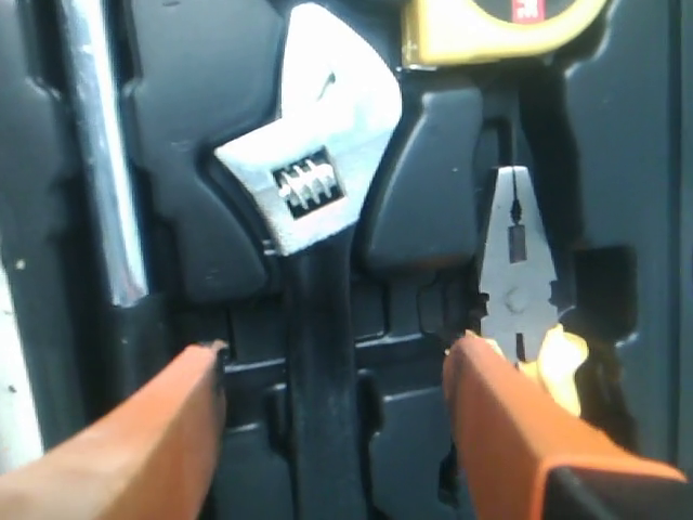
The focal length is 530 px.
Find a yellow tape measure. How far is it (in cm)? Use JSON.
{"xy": [444, 31], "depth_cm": 13.8}
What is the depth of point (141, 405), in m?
0.087
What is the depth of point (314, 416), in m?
0.148
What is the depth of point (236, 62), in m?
0.132
